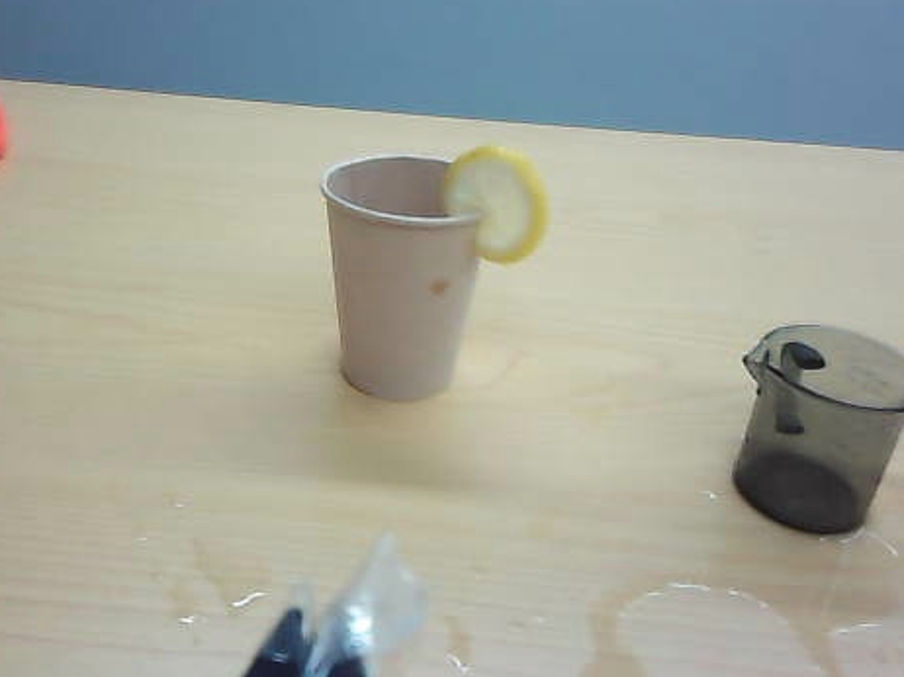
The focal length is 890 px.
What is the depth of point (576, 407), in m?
0.403
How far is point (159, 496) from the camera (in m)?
0.336
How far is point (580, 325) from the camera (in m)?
0.468
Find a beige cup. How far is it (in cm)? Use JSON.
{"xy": [406, 257], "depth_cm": 35.5}
